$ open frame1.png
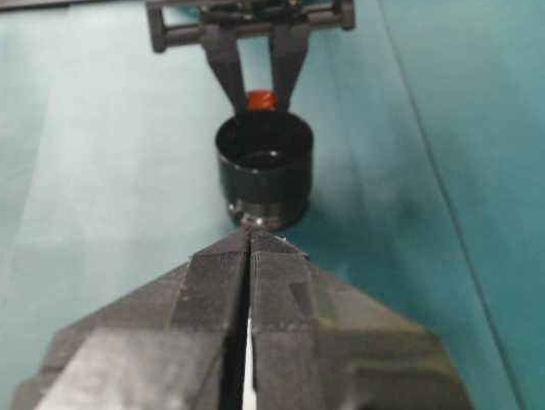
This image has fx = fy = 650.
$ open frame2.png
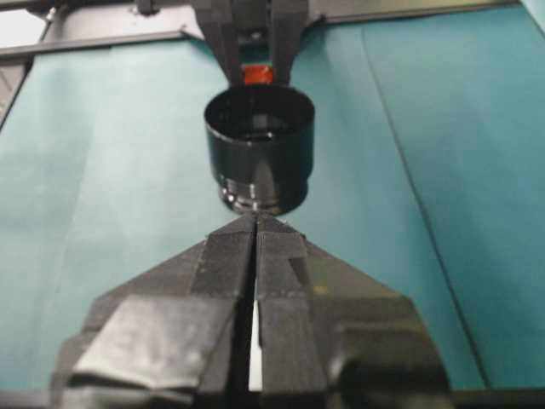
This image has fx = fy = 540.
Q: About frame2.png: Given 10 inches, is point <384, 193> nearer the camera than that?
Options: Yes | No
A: No
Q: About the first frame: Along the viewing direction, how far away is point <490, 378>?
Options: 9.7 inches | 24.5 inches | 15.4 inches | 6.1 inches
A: 15.4 inches
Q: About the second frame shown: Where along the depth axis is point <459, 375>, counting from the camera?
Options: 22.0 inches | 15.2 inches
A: 15.2 inches
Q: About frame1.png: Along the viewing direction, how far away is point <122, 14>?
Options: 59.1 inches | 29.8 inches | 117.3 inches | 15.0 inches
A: 29.8 inches
